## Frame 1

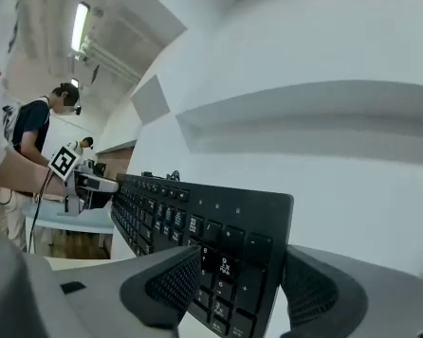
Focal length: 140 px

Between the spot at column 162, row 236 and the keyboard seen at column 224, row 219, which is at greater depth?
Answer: the spot at column 162, row 236
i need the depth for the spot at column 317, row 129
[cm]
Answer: roughly 40.6 cm
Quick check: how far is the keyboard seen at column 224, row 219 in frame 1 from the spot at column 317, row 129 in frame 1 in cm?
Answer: roughly 50.4 cm
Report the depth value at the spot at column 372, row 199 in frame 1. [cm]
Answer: roughly 23.6 cm
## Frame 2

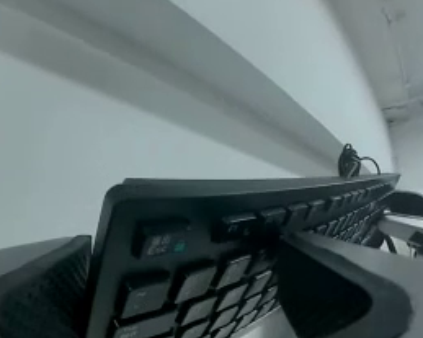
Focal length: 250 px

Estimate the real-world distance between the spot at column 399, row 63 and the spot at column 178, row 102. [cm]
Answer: roughly 271.7 cm
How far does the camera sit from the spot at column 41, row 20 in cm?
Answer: roughly 35.0 cm
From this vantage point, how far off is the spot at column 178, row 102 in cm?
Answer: roughly 60.8 cm
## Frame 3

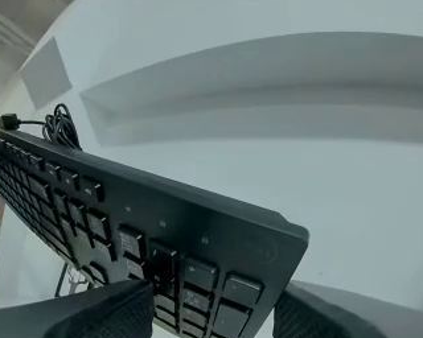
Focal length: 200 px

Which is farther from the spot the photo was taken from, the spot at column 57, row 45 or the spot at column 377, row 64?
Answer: the spot at column 57, row 45
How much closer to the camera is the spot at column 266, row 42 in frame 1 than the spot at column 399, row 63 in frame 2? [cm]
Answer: 166.1 cm
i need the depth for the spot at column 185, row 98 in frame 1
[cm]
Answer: roughly 71.9 cm
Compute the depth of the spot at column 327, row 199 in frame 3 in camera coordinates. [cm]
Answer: roughly 38.1 cm
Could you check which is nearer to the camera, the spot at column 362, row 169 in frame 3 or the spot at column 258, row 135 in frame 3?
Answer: the spot at column 362, row 169 in frame 3
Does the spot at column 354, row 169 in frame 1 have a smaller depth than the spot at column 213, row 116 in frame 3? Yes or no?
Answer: yes
